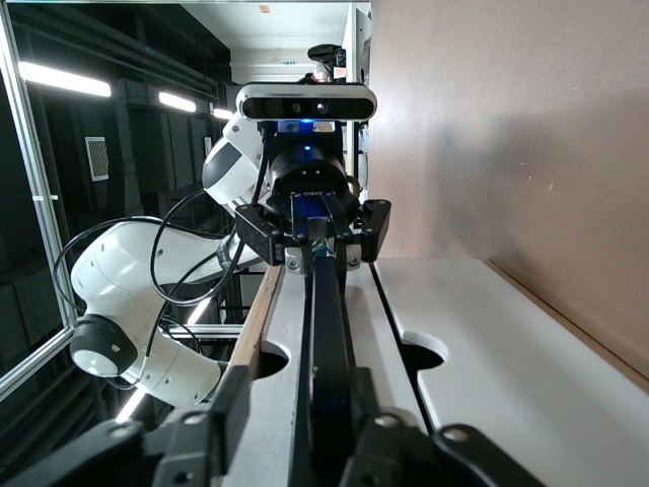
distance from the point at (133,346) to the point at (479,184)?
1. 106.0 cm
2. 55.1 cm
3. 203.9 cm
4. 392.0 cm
2
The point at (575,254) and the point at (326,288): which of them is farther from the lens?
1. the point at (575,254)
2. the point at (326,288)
1
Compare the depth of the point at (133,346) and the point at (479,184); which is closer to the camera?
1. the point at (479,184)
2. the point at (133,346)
1
